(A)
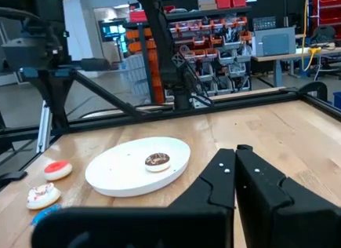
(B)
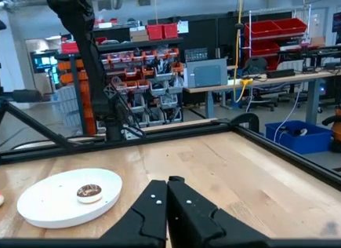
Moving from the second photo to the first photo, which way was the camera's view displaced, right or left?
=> left
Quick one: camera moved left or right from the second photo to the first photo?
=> left
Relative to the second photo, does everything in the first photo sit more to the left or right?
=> right
